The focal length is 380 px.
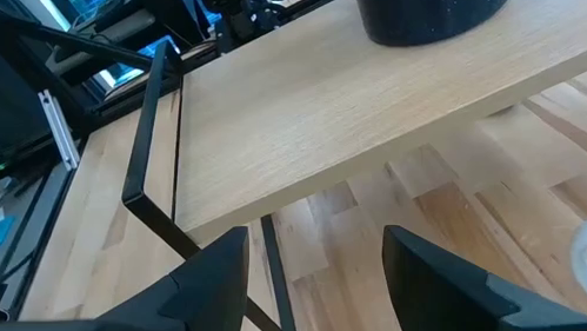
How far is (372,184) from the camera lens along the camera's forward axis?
36.6 centimetres

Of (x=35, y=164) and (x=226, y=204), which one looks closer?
(x=226, y=204)

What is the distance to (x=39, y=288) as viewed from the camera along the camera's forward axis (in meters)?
0.447

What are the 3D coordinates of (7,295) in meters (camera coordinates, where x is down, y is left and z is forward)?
(0.156, 0.346, 0.444)

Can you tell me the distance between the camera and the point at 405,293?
0.090m

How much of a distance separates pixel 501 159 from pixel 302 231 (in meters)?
0.185

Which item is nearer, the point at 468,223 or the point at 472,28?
the point at 472,28

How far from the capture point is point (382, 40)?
24.2cm

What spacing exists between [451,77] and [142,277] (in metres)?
0.349

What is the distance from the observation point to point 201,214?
0.637 ft

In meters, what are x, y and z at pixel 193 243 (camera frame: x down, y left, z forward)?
(0.039, 0.051, 0.191)

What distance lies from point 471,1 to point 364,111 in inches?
3.27

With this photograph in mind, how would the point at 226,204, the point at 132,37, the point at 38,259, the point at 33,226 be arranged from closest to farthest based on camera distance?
the point at 226,204 < the point at 38,259 < the point at 33,226 < the point at 132,37

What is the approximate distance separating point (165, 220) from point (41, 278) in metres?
0.393

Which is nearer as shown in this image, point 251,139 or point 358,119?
point 358,119

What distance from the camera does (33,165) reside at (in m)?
0.761

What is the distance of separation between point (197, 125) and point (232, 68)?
7.0 centimetres

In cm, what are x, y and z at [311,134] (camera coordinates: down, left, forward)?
(-1.6, -0.9, 20.7)

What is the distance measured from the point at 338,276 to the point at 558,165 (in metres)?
0.196

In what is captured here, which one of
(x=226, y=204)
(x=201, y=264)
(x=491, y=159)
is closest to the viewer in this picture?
(x=201, y=264)

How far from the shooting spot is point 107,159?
24.69 inches

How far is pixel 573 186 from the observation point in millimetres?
288

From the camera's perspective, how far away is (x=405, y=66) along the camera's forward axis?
0.218 m
